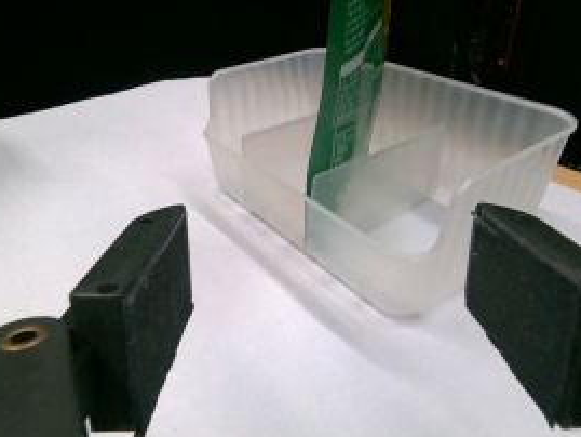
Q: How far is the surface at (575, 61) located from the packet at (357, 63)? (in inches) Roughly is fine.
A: approx 62 inches
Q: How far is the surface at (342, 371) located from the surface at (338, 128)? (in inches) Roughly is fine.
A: approx 5 inches
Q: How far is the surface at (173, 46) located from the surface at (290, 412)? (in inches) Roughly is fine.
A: approx 49 inches
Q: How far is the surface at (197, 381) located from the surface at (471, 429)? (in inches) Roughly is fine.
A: approx 5 inches
